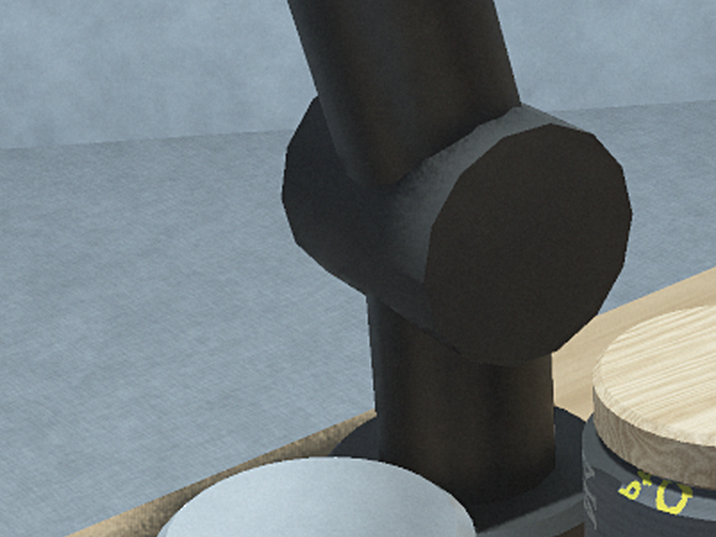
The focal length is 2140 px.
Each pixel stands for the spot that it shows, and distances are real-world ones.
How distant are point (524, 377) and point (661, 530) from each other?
12.0 cm

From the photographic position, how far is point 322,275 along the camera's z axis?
2597 mm

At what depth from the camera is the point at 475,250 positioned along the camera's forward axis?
57.7cm

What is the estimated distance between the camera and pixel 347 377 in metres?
2.353

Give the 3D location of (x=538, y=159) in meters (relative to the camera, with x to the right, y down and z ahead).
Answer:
(0.049, -0.029, 0.578)

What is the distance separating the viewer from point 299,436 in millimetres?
2242

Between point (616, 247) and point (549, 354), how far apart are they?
3.6cm

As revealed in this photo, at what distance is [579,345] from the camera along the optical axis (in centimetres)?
79.1

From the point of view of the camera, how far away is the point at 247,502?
1.621 feet

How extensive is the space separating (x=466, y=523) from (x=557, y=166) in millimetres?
134

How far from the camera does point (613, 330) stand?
0.799m

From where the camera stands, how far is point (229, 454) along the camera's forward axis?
221.8 centimetres

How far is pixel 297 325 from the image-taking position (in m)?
2.478

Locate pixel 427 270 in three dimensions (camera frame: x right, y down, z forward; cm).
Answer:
(1.9, 0.0, 57.0)

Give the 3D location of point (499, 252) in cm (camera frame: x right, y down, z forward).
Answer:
(3.8, -0.4, 58.1)
